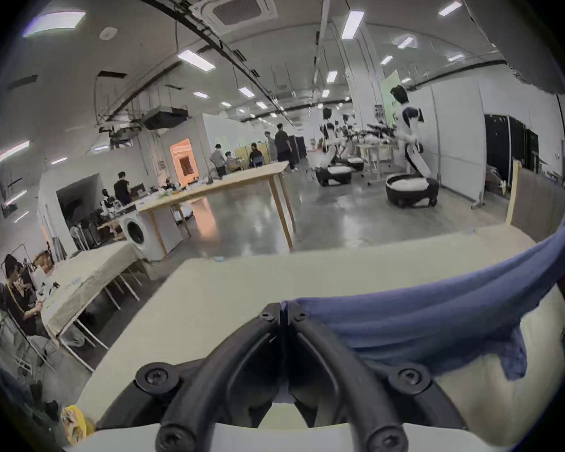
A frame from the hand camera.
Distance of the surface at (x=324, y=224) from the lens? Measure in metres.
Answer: Around 2.03 metres
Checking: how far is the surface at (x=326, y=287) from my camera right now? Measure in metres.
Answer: Around 0.56 metres
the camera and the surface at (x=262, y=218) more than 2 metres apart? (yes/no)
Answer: Yes
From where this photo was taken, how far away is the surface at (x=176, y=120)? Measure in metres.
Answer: Around 5.09 metres
